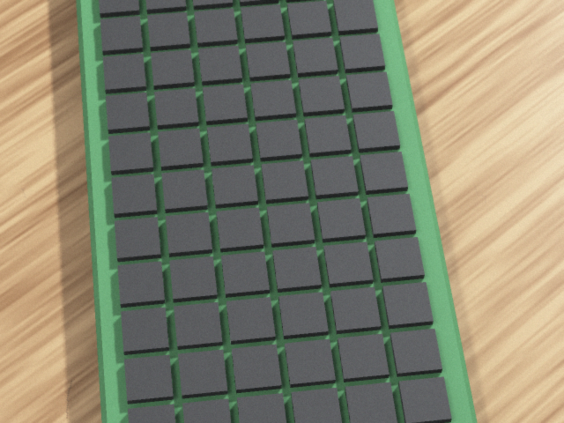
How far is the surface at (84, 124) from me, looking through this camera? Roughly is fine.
approximately 59 cm

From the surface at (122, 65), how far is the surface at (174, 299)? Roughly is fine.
approximately 11 cm

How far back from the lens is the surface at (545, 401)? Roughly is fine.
approximately 55 cm

